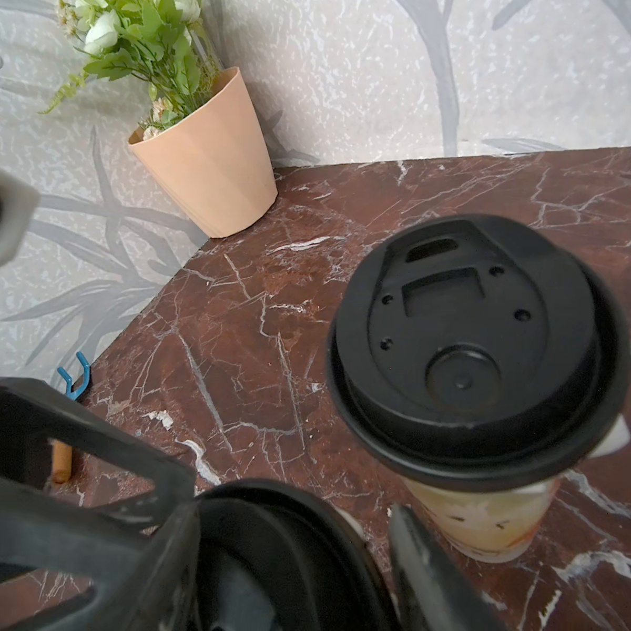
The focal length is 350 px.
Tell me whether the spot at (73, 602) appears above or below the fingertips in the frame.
below

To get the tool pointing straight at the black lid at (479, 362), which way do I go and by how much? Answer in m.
right by 0.052 metres, up by 0.033 metres

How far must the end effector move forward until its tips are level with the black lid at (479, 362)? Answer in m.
0.022 metres

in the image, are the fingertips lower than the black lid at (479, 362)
yes

